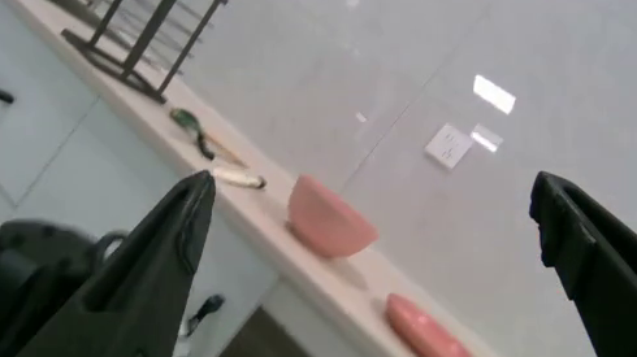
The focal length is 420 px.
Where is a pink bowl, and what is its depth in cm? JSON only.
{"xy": [329, 226], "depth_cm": 55.0}
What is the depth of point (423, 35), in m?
1.07
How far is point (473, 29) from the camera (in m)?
1.03
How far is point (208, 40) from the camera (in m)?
1.30
